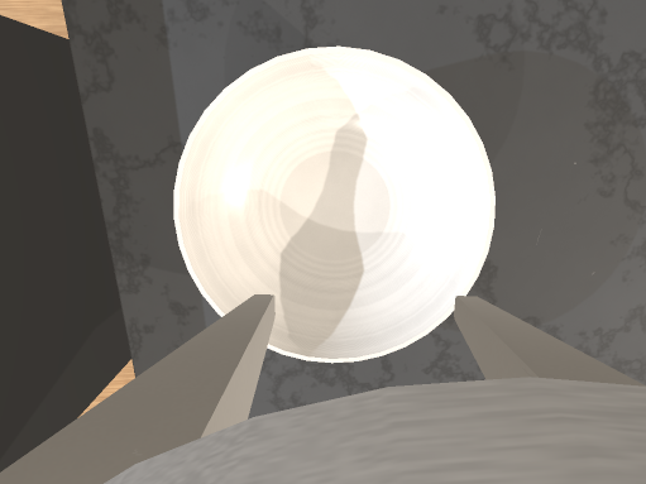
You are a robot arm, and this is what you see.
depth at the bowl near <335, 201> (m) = 0.268
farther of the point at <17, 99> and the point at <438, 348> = point at <17, 99>
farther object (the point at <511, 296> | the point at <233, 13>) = point at <511, 296>
